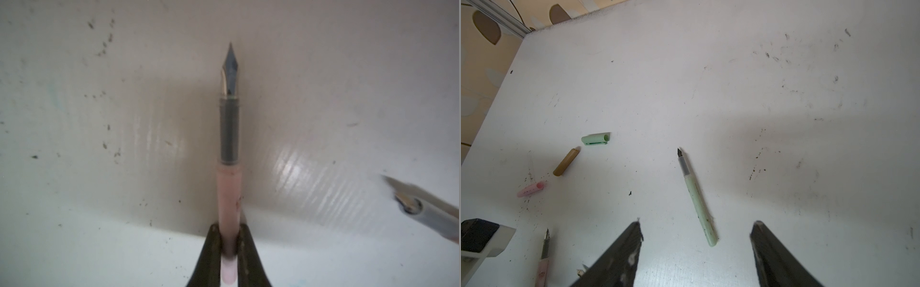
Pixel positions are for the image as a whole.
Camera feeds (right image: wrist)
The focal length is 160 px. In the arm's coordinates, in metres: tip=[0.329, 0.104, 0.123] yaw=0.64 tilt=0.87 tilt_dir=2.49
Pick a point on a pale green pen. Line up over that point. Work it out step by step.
Pale green pen: pixel (696, 199)
Where the gripper would land: (722, 216)
Offset right in the image ≈ -0.031 m
Offset up in the image ≈ 0.019 m
Image right, in the arm's axes = (cos(yaw), sin(yaw)) = (cos(0.64), sin(0.64)) = (0.802, 0.597)
Image up, in the arm's axes = (-sin(yaw), cos(yaw)) = (-0.597, 0.802)
Move = offset right · image right + offset up · image up = -0.031 · (0.802, 0.597) + 0.019 · (-0.597, 0.802) = (-0.036, -0.003) m
Goal = tip + move = (0.329, 0.104) + (-0.036, -0.003) = (0.293, 0.101) m
Length of the move = √((-0.036)² + (-0.003)²) = 0.036 m
Lined up already (within 0.02 m)? 0.036 ≥ 0.02, so no
